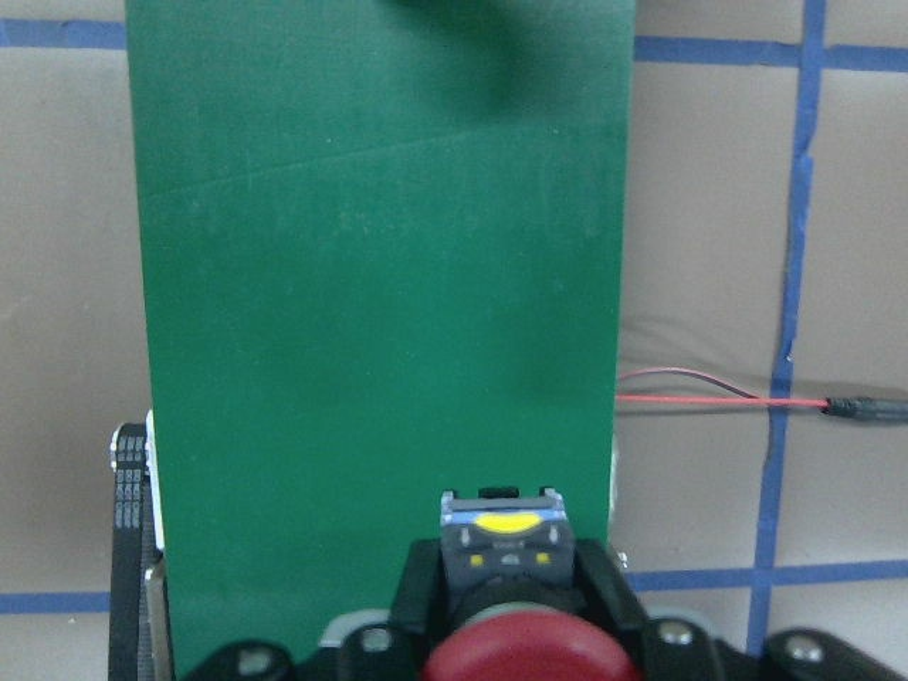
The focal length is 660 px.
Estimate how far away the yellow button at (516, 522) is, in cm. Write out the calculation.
Real span ≈ 1.5 cm
Endpoints: (475, 522), (541, 522)
Span in pixels = 541 − 475 = 66 px
Distance from the camera = focal length × real span / span in pixels = 660 × 1.5 / 66 = 15.0 cm
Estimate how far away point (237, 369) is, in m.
0.208
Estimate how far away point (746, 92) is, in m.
0.275
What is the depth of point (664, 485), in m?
0.302
